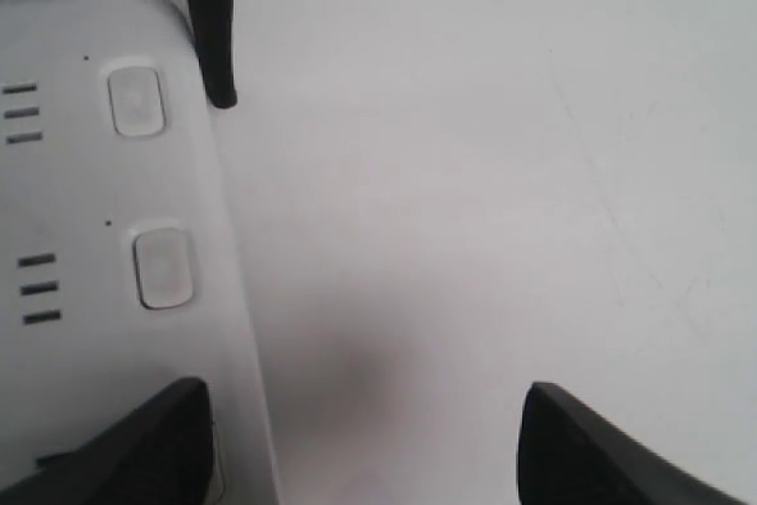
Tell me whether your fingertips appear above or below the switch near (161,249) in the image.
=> below
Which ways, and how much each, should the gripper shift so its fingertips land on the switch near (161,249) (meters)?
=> left: 0.044 meters, then up: 0.032 meters, then forward: 0.030 meters
